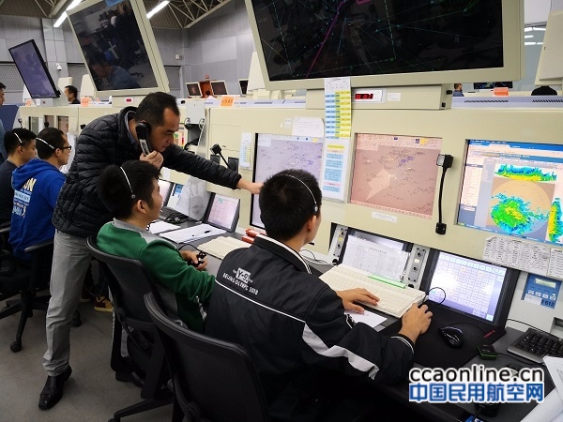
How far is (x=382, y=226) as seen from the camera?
165 centimetres

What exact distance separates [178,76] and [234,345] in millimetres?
13736

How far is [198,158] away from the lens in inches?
88.2

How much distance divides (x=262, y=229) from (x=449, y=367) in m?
1.22

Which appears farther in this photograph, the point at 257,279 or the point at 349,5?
the point at 349,5

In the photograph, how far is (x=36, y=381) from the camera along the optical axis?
84.4 inches

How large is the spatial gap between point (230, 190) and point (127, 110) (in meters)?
0.71

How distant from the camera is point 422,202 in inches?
60.9

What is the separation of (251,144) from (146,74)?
1108 mm

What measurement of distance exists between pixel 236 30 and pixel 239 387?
1186 centimetres

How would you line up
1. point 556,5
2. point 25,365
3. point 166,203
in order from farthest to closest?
point 556,5 → point 166,203 → point 25,365

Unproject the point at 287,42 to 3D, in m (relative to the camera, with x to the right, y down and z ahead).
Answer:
(0.03, -0.74, 1.80)

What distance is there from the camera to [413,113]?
1.53 m

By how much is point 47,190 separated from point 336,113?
174 cm

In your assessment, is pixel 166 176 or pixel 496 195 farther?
pixel 166 176

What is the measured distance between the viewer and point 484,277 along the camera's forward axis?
4.62ft

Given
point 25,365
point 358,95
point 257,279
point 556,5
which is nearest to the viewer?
point 257,279

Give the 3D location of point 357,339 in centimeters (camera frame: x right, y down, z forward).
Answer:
(19, 32, 101)

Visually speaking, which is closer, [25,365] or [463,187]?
[463,187]

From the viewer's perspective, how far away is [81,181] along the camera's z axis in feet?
5.98

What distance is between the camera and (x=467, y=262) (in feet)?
4.78

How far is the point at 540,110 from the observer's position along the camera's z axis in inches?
49.4

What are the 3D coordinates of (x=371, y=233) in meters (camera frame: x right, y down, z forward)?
(0.38, 0.09, 1.74)
